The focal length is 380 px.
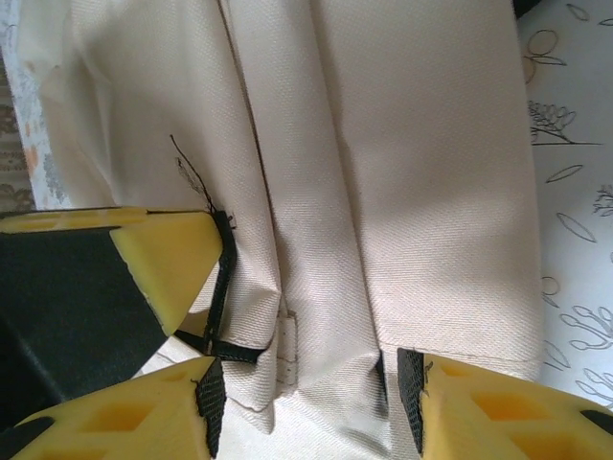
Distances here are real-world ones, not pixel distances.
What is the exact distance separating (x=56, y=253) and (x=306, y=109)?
78 mm

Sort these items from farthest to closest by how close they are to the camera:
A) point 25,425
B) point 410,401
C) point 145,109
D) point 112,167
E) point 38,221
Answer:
point 112,167 → point 145,109 → point 38,221 → point 410,401 → point 25,425

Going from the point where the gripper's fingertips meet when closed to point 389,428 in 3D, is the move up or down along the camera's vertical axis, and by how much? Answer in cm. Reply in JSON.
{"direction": "down", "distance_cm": 4.1}

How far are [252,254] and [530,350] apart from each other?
0.090 m

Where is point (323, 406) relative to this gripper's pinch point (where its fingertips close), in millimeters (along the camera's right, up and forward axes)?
(4, -32, 49)

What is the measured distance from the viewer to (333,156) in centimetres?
11.9

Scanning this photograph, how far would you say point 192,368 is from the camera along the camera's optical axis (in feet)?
0.268

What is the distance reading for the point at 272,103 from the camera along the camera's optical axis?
11.7 cm

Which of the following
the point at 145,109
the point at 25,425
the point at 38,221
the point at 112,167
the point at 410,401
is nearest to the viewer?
the point at 25,425

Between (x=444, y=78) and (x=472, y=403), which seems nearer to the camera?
(x=472, y=403)

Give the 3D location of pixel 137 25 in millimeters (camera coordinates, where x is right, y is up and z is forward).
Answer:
(-71, 84, 153)

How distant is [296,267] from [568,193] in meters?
0.096

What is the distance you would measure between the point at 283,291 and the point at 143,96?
103mm

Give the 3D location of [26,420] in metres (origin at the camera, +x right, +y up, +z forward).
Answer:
(-0.048, -0.032, 0.063)

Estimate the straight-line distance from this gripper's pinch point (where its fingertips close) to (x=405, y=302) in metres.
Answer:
0.041

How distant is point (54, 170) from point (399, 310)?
1.724ft

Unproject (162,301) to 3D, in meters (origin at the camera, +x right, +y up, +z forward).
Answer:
(-0.042, -0.020, 0.106)

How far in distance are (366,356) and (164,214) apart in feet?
0.275

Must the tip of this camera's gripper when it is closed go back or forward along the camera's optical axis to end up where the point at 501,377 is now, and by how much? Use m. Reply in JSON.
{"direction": "back", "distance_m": 0.019}

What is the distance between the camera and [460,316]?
0.113 meters

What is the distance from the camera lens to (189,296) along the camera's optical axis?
0.376 ft

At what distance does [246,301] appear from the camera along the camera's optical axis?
0.421 feet

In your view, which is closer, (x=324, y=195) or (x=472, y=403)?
(x=472, y=403)

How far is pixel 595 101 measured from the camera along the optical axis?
0.117m

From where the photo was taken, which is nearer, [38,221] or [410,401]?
[410,401]

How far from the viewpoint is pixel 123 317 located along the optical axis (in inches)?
3.96

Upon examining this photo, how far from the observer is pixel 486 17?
94mm
